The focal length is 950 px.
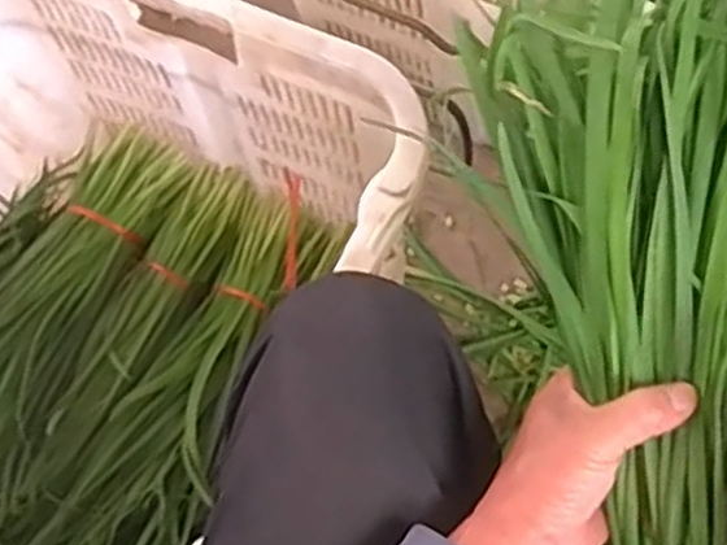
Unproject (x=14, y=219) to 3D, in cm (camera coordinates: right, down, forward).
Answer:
(-34.0, -5.1, 97.8)

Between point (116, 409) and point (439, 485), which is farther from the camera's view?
point (116, 409)

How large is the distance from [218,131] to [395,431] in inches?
19.21

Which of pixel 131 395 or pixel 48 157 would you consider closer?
pixel 131 395

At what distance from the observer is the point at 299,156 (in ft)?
2.916

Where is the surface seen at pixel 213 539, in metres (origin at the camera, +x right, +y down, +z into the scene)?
(-0.079, 0.143, 0.515)

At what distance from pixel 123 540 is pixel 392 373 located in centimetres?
38.0

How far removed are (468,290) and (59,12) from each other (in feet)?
1.545

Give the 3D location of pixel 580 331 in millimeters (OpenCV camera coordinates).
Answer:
(118, 32, 501)

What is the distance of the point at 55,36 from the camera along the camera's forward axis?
899mm

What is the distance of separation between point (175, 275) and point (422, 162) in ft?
1.162

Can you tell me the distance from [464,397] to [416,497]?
63 mm

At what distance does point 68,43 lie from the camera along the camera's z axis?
0.899 meters

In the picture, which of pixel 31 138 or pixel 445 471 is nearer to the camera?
pixel 445 471

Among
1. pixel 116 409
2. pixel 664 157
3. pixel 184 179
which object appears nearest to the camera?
pixel 664 157

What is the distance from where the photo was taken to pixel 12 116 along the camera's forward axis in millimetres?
958

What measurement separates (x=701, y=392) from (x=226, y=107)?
20.75 inches

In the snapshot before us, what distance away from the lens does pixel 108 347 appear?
88.6 centimetres

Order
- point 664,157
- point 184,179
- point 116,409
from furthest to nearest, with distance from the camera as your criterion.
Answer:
1. point 184,179
2. point 116,409
3. point 664,157

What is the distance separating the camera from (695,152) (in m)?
0.478

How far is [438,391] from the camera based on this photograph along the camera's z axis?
0.517 metres

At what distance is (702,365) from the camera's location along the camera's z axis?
1.556 feet

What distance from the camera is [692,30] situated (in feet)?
1.573
